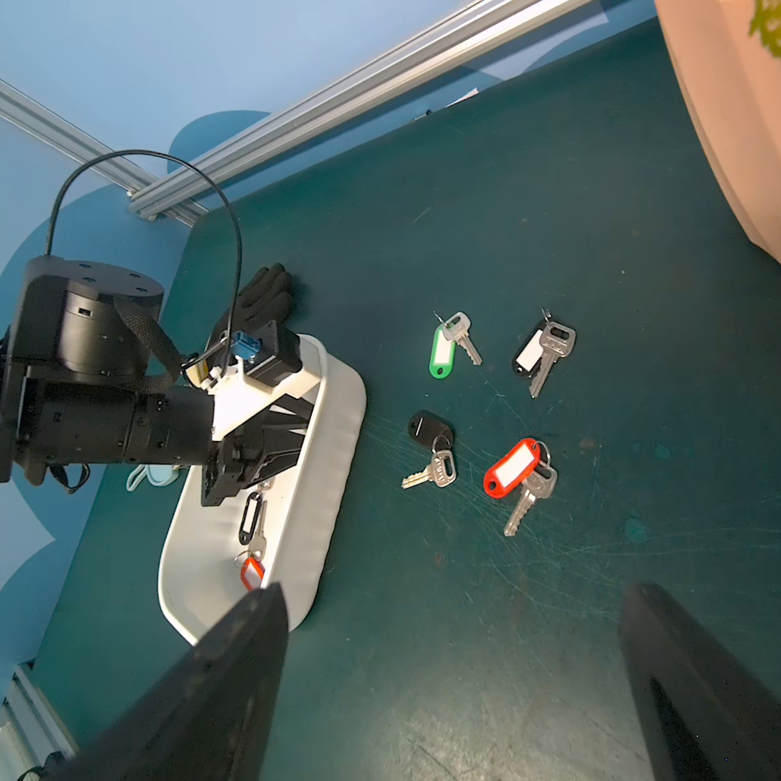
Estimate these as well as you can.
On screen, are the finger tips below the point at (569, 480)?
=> Yes.
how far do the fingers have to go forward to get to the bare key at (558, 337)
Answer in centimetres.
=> Estimated 24.1 cm.
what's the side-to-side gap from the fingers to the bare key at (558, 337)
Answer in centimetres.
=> Something like 7.9 cm to the right.
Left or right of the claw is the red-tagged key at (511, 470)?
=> Right.
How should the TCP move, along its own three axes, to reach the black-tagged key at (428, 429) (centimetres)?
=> Using the gripper's own axes, the move from the fingertips to the black-tagged key at (428, 429) is 1.9 cm to the left, 11.3 cm down and 24.5 cm forward.
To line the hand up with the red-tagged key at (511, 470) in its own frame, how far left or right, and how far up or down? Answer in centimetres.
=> The sideways and vertical offset from the gripper's axis to the red-tagged key at (511, 470) is 4.2 cm to the right and 10.7 cm down.
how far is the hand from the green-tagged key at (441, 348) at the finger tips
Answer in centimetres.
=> Roughly 29.9 cm.
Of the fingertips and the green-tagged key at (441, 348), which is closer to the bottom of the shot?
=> The fingertips are closer to the bottom edge than the green-tagged key at (441, 348).
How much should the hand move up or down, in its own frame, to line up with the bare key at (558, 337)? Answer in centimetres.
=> The up/down move of the end effector in its own frame that lines it up with the bare key at (558, 337) is 3.4 cm down.
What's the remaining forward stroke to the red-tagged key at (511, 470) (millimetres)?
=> Roughly 188 mm ahead of the tips.
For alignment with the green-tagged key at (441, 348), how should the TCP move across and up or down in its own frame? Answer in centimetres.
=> It's 0.8 cm to the left and 6.4 cm down.
